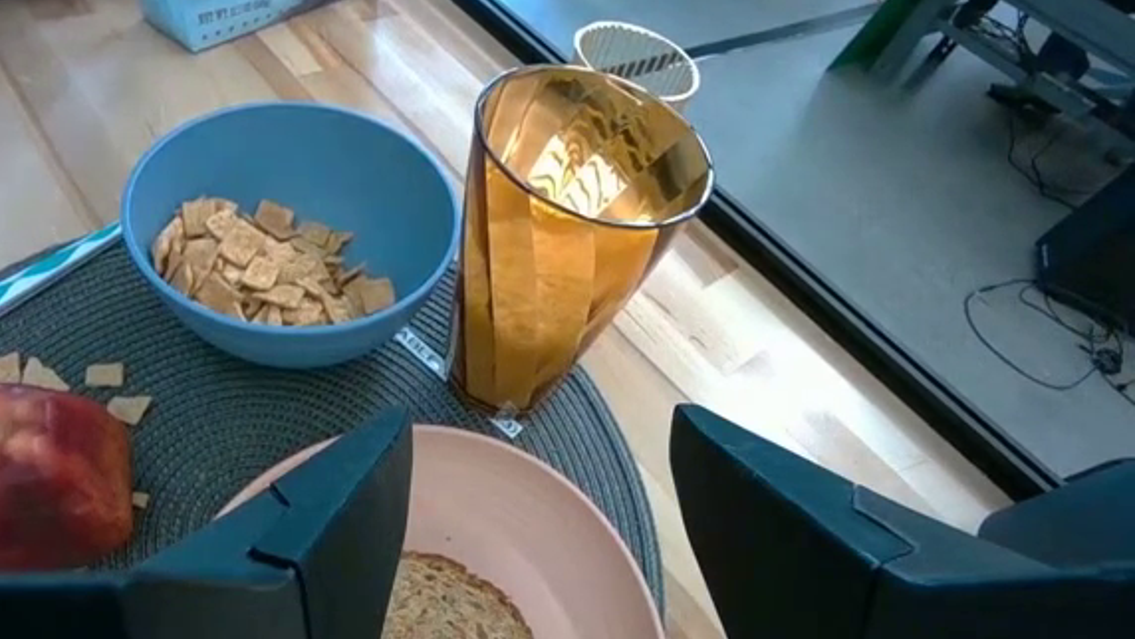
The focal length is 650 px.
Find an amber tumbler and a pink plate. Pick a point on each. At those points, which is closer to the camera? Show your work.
Amber tumbler: pixel (590, 163), depth ≈ 27.1 cm
Pink plate: pixel (503, 514), depth ≈ 30.1 cm
Compare the depths: 27.1 < 30.1
Closer: amber tumbler
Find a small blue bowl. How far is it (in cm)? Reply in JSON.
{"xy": [308, 155], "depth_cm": 35.4}
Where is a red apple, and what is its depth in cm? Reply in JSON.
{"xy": [20, 459], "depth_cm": 20.3}
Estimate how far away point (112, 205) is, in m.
0.36
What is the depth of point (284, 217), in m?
0.36
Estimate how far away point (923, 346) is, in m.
1.78
